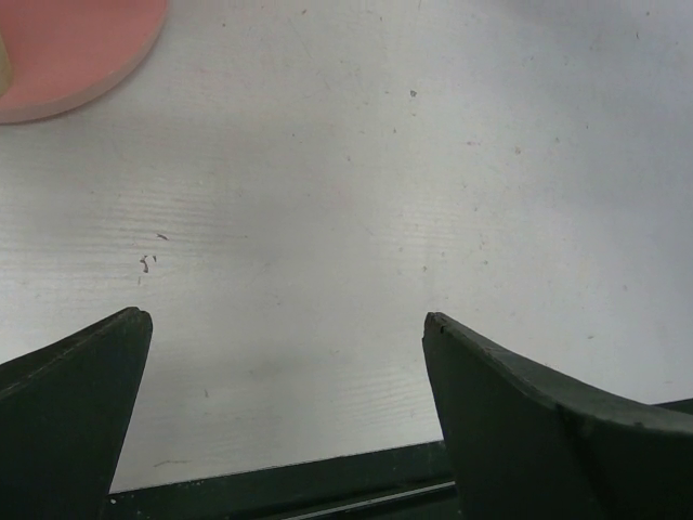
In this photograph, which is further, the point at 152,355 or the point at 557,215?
the point at 557,215

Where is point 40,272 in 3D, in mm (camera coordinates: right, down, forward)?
(-140, 6, 201)

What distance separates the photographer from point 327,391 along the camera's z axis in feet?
0.86

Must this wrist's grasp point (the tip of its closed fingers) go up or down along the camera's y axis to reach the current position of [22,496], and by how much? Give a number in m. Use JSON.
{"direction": "down", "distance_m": 0.024}

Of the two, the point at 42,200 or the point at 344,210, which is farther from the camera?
the point at 344,210

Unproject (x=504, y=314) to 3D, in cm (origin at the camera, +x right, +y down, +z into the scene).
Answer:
(10.6, 3.7, 33.1)

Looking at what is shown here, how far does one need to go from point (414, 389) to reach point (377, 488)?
6.1 cm

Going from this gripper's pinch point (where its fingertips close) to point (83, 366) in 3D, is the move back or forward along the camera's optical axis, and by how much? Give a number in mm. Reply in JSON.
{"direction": "back", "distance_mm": 48}

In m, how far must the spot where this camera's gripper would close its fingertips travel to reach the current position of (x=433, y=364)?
0.05

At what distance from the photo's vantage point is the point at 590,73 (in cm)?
40.0

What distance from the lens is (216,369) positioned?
9.25 inches

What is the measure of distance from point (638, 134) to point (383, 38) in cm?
25.3

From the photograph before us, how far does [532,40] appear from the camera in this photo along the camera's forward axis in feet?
1.22

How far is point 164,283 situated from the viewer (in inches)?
8.93

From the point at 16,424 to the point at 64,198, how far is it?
164 millimetres

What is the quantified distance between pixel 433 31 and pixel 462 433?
0.953 feet

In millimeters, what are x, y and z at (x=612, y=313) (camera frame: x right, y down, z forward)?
(205, 42, 382)

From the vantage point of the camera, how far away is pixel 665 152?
437mm

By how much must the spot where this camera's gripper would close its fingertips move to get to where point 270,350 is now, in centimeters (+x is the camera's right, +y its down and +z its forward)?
(-2.1, 3.0, 10.2)

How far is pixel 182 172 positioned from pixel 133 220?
35mm

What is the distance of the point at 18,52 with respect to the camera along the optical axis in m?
0.18

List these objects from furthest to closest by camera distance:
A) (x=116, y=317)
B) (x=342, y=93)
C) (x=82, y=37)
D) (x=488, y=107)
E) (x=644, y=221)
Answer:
1. (x=644, y=221)
2. (x=488, y=107)
3. (x=342, y=93)
4. (x=82, y=37)
5. (x=116, y=317)

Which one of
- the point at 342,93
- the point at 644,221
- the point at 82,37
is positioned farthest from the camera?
the point at 644,221

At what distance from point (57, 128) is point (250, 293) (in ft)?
0.41

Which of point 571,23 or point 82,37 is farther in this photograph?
point 571,23

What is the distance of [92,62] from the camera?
0.640 ft

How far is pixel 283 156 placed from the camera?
0.27 metres
